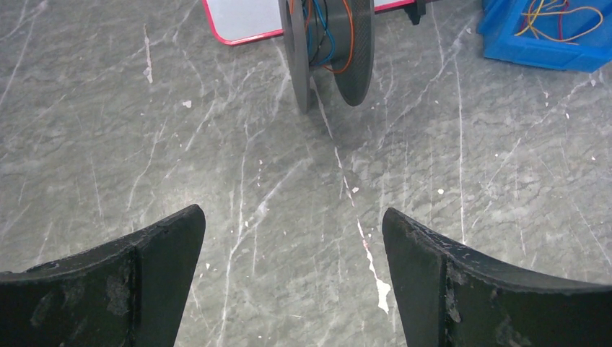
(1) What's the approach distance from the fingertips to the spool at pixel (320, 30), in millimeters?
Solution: 240 mm
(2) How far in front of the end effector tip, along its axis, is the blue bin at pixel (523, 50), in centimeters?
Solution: 31.4 cm
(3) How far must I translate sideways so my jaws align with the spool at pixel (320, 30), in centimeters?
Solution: right: 1.9 cm
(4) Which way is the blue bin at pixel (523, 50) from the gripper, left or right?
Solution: right
